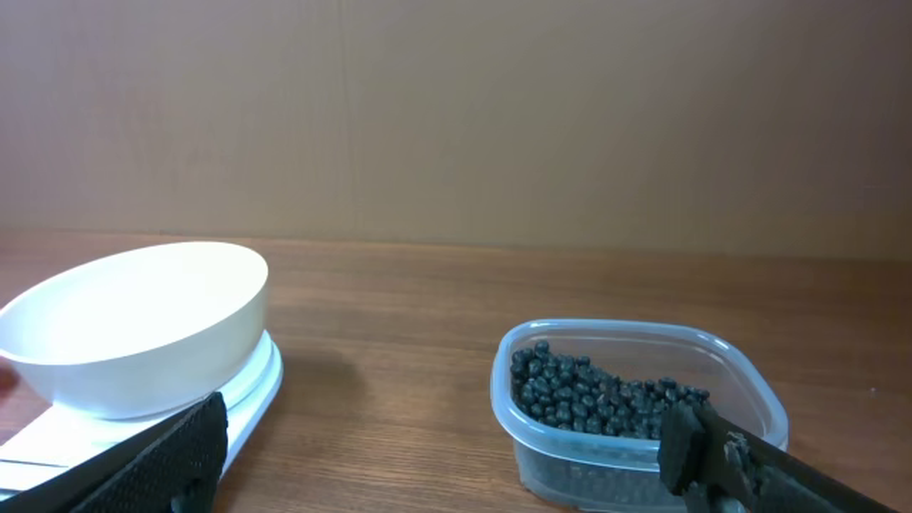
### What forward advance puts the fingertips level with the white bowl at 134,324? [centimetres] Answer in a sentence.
Along the gripper's pointing direction, the white bowl at 134,324 lies ahead of the fingertips by 24.4 centimetres.

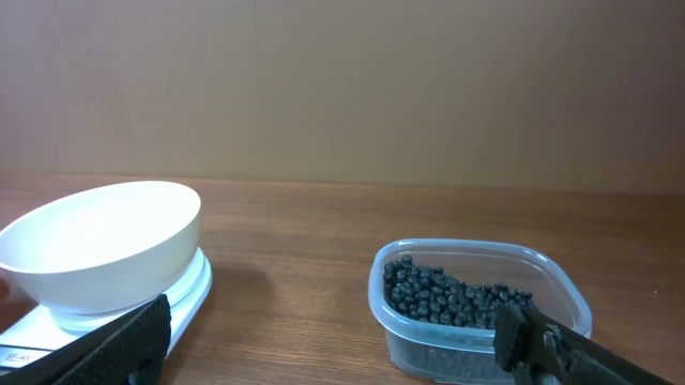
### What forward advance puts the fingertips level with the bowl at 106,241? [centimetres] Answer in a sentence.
Along the gripper's pointing direction, the bowl at 106,241 lies ahead of the fingertips by 24.7 centimetres.

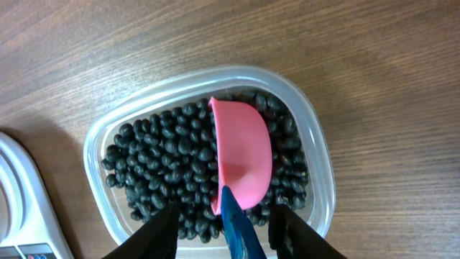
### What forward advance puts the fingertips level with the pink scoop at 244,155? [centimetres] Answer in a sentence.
Along the gripper's pointing direction, the pink scoop at 244,155 lies ahead of the fingertips by 4.1 centimetres.

